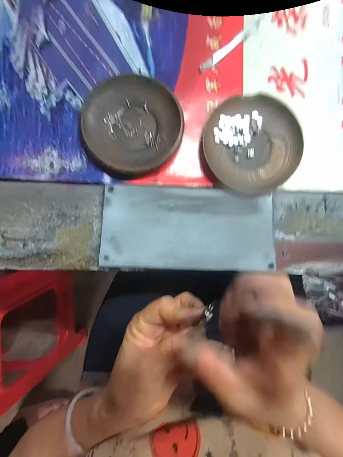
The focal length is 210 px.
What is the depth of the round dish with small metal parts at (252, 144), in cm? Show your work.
Endpoints: (201, 143), (303, 143)
Real span ≈ 12.1 cm
Apparent span = 303 − 201 = 102 px
Distance = focal length × real span ÷ apparent span = 210 × 12.1 ÷ 102 = 24.9 cm
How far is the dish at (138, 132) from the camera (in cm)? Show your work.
Endpoints: (132, 73), (132, 179)
Real span ≈ 12.3 cm
Apparent span = 179 − 73 = 106 px
Distance = focal length × real span ÷ apparent span = 210 × 12.3 ÷ 106 = 24.4 cm
